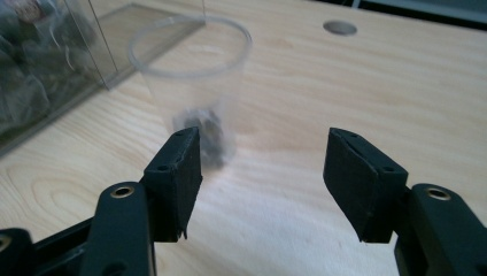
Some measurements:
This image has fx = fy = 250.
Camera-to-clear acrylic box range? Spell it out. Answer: Two hundred eleven millimetres
